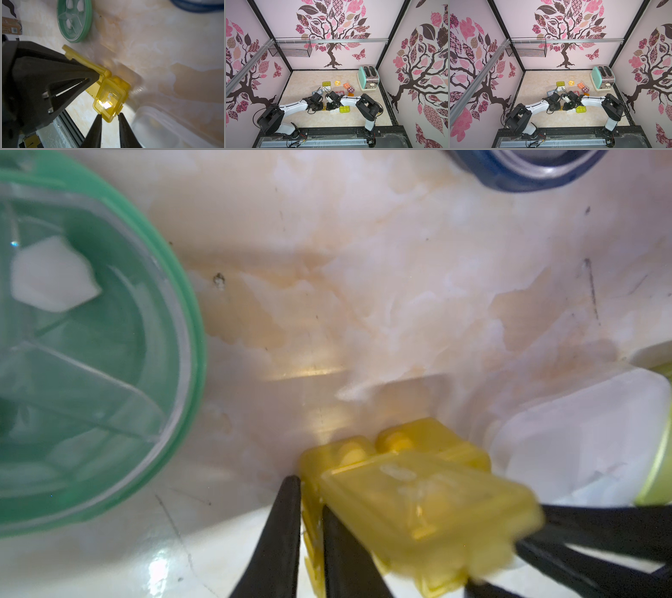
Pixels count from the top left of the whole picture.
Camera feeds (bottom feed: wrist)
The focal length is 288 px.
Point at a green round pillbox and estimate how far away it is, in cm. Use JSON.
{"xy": [28, 332], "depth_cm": 5.8}
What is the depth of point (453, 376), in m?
0.109
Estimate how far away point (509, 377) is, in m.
0.119
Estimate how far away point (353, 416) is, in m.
0.098
